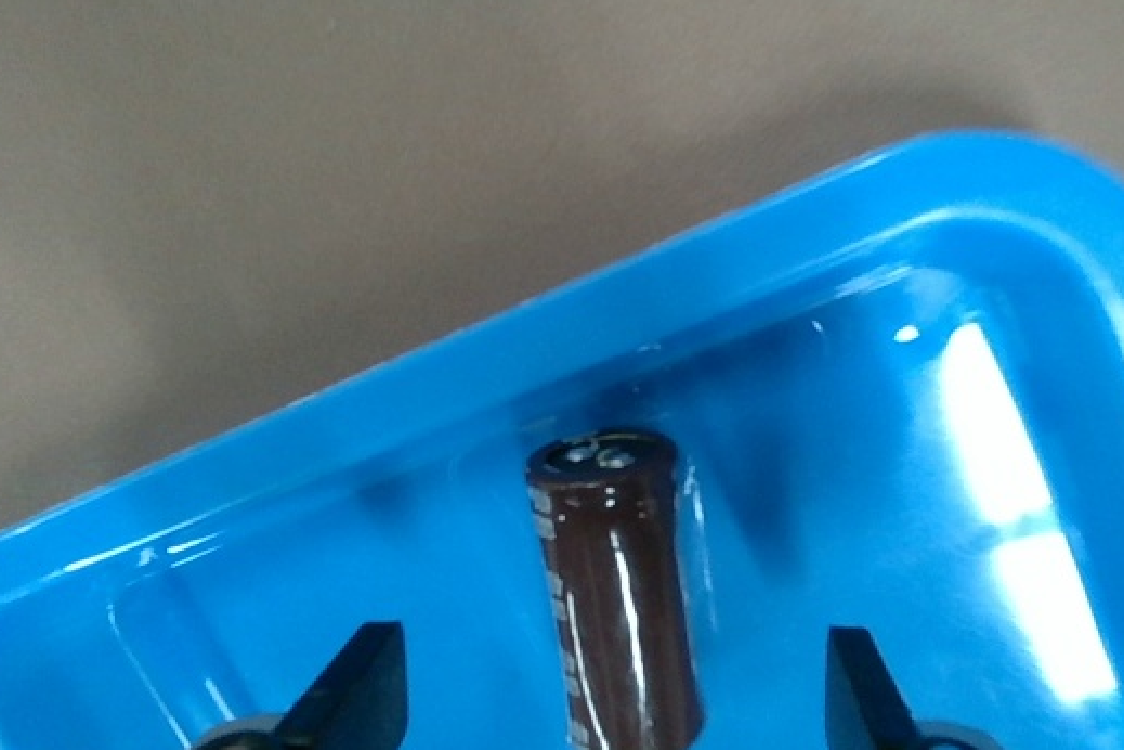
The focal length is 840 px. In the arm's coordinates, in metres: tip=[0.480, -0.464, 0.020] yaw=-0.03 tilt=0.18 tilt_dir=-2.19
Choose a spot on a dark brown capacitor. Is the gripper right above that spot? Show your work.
Dark brown capacitor: at (618, 595)
Spot straight below the gripper: (614, 682)
Error right in the image ≈ 0.002 m
Error up in the image ≈ 0.023 m
Image right, in the arm's axes = (cos(yaw), sin(yaw)) = (cos(-0.03), sin(-0.03)) = (1.000, -0.030)
Image up, in the arm's axes = (-sin(yaw), cos(yaw)) = (0.030, 1.000)
Move = error right × image right + error up × image up = 0.002 × (1.000, -0.030) + 0.023 × (0.030, 1.000) = (0.003, 0.023) m
New position = tip + move = (0.480, -0.464) + (0.003, 0.023) = (0.483, -0.441) m
Distance to move = √(0.003² + 0.023²) = 0.023 m
Lined up (within 0.02 m)? 0.023 ≥ 0.02, so no
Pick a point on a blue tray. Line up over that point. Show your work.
Blue tray: at (951, 180)
Spot straight below the gripper: (614, 682)
Error right in the image ≈ 0.055 m
Error up in the image ≈ 0.096 m
Image right, in the arm's axes = (cos(yaw), sin(yaw)) = (cos(-0.03), sin(-0.03)) = (1.000, -0.030)
Image up, in the arm's axes = (-sin(yaw), cos(yaw)) = (0.030, 1.000)
Move = error right × image right + error up × image up = 0.055 × (1.000, -0.030) + 0.096 × (0.030, 1.000) = (0.058, 0.094) m
New position = tip + move = (0.480, -0.464) + (0.058, 0.094) = (0.538, -0.370) m
Distance to move = √(0.058² + 0.094²) = 0.110 m
Lined up before moving (within 0.02 m)? 0.110 ≥ 0.02, so no
